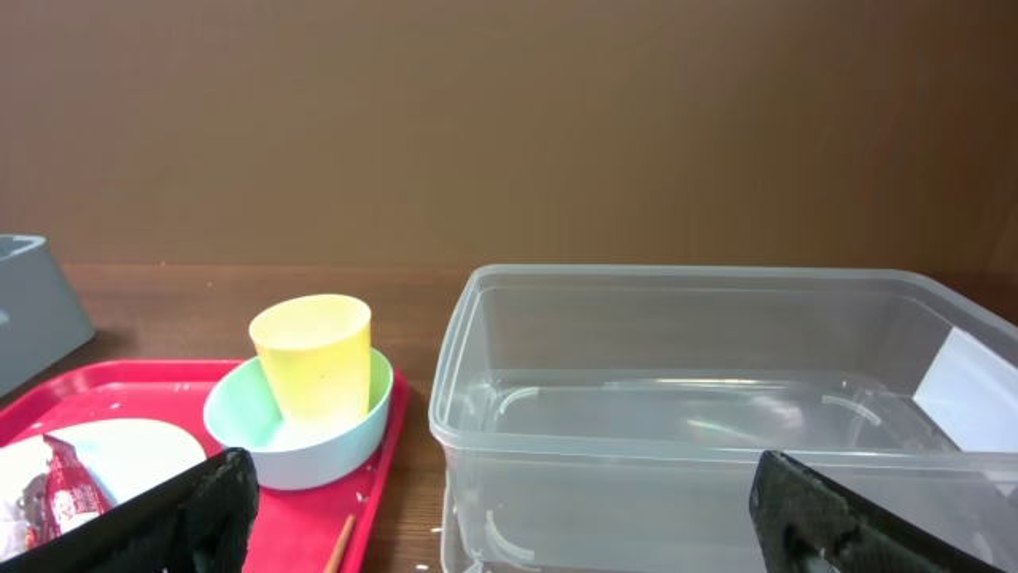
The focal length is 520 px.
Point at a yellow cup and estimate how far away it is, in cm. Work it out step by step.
Pixel: (309, 333)
Endpoints: (310, 296), (310, 424)
Size in pixels = 424 - 296 = 128 px
Physical size ≈ 8.6 cm
Distance = focal length * physical size / size in pixels = 520 * 8.6 / 128 = 34.9 cm
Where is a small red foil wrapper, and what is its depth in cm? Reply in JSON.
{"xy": [75, 502], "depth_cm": 28.3}
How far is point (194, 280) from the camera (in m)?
0.613
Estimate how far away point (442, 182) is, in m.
0.591
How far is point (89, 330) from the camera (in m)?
0.495
